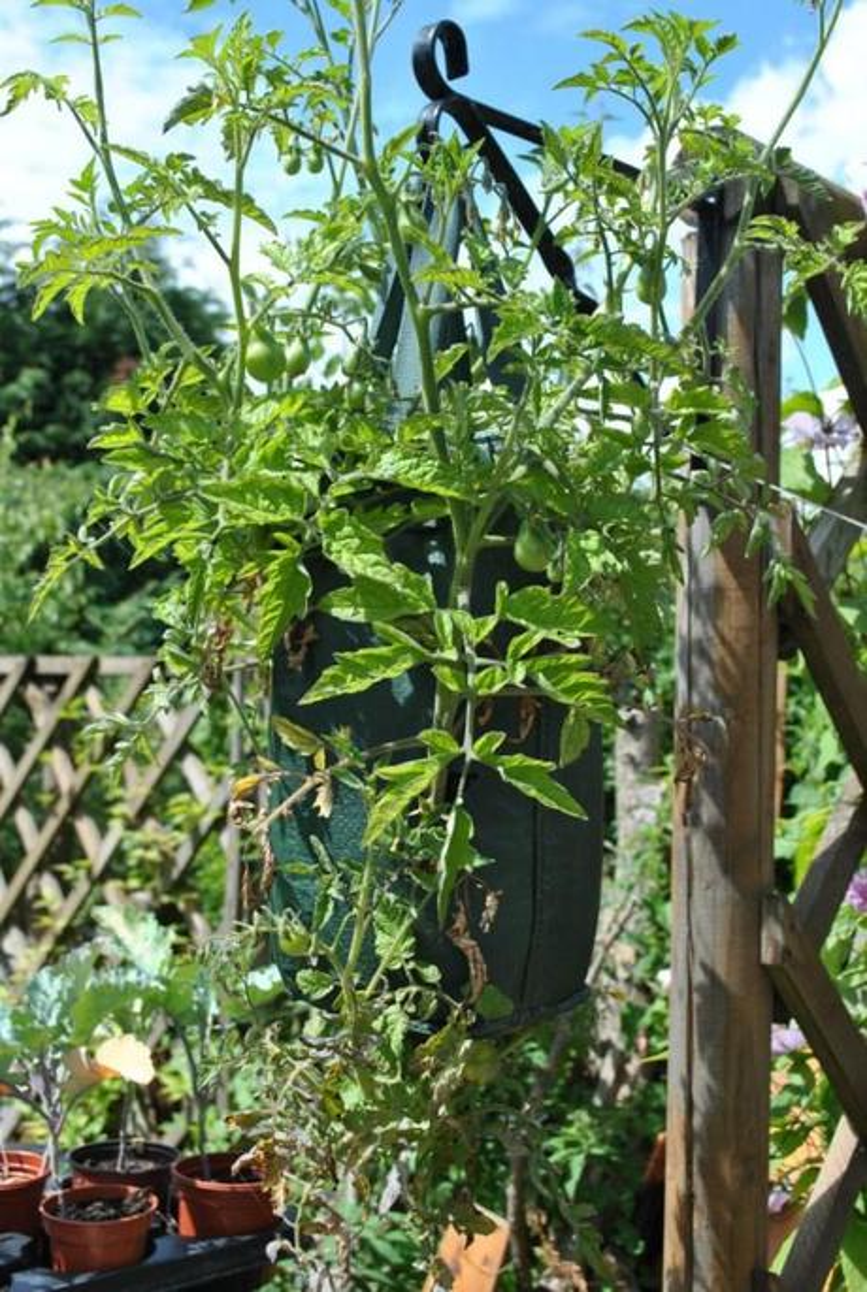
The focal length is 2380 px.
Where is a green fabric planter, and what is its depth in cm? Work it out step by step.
Location: (502, 814)
Endpoints: (313, 573), (573, 1002)
Apparent size = sqrt((573 - 313)^2 + (1002 - 573)^2) = 502 px
Physical size ≈ 32.9 cm
Depth = focal length * physical size / apparent size = 2380 * 32.9 / 502 = 156.0 cm
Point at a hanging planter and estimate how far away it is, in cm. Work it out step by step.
Location: (507, 818)
Endpoints: (423, 196), (496, 1027)
Apparent size = sqrt((496 - 423)^2 + (1027 - 196)^2) = 834 px
Physical size ≈ 54.3 cm
Depth = focal length * physical size / apparent size = 2380 * 54.3 / 834 = 155.0 cm
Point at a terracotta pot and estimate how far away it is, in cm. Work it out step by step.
Location: (95, 1232)
Endpoints: (46, 1232), (149, 1228)
Apparent size = sqrt((149 - 46)^2 + (1232 - 1228)^2) = 103 px
Physical size ≈ 8.1 cm
Depth = focal length * physical size / apparent size = 2380 * 8.1 / 103 = 187.2 cm
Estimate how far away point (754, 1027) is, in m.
1.866
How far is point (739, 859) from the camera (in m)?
1.868
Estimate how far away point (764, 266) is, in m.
1.889
